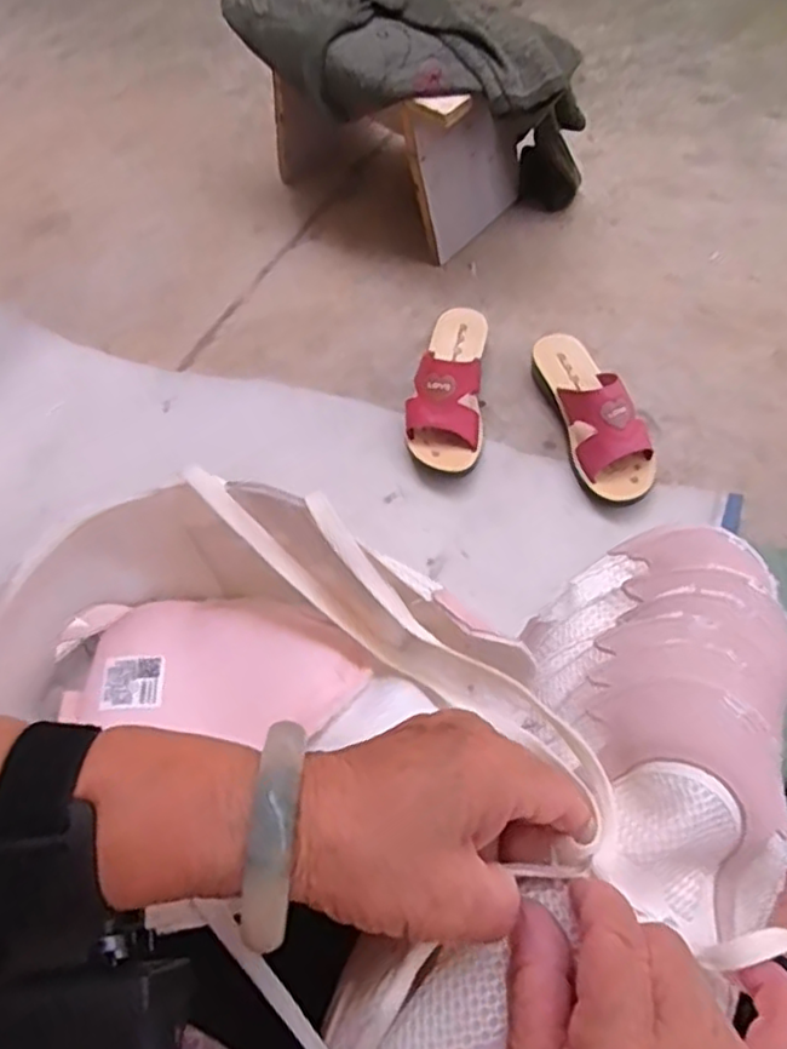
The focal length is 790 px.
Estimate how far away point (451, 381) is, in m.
0.88
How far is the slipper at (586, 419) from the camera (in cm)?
87.7
